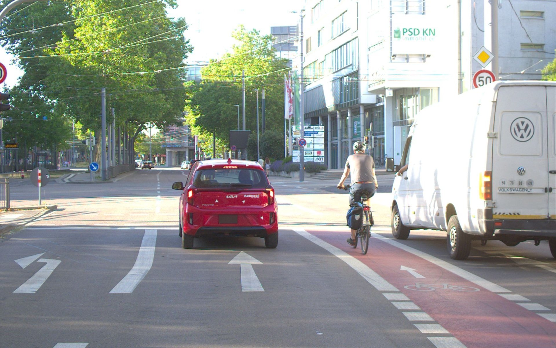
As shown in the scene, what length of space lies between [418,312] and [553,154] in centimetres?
484

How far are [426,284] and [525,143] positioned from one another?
2.83m

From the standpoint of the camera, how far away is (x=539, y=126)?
1379cm

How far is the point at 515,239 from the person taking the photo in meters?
15.2

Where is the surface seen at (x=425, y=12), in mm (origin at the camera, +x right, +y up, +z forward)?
(11742, 12328, 78161)

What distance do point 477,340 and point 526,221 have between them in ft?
17.9

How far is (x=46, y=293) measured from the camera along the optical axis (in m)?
11.0

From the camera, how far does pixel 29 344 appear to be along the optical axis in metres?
8.07

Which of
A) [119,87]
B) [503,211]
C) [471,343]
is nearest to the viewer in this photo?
[471,343]

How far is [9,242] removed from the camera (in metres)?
17.8

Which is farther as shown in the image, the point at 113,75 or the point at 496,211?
the point at 113,75

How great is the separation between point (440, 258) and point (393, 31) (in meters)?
63.3

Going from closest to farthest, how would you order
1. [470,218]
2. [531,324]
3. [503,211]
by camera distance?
[531,324] < [503,211] < [470,218]

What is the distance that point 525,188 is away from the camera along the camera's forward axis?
13693mm

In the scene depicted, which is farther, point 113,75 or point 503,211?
point 113,75

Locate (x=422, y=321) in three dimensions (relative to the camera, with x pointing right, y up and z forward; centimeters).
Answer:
(138, -141, 936)

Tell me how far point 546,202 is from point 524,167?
0.56 metres

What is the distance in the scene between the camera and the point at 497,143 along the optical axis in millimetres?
13718

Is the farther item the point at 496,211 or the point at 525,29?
the point at 525,29

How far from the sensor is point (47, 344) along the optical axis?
8.15m

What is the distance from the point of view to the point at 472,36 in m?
75.5

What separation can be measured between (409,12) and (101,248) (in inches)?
2530

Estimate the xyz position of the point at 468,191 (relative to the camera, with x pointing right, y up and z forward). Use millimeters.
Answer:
(2854, -313, 14705)
